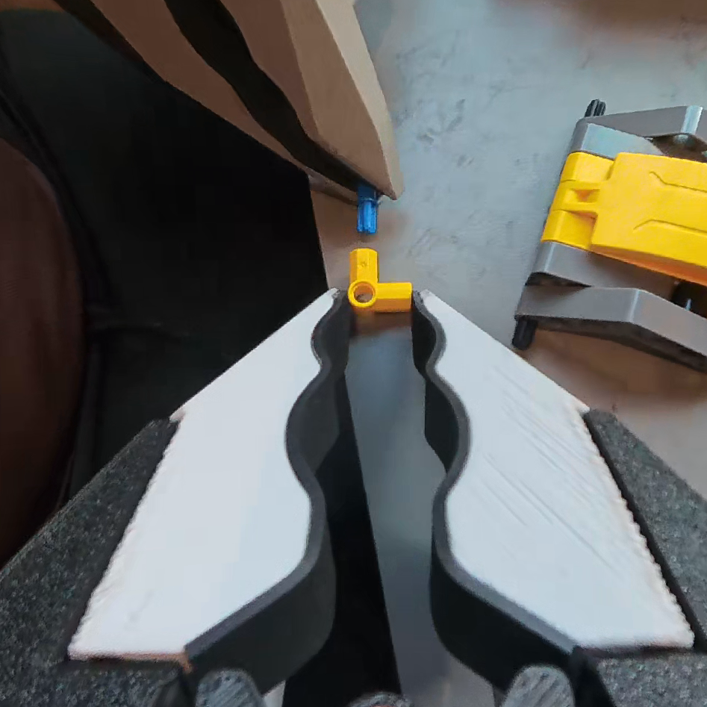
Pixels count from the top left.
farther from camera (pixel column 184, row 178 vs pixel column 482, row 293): Pixel column 184, row 178.
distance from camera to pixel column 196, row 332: 296 mm.
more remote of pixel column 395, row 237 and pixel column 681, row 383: Pixel column 395, row 237.
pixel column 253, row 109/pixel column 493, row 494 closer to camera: Pixel column 493, row 494.
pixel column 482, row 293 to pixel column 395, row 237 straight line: 28 mm.
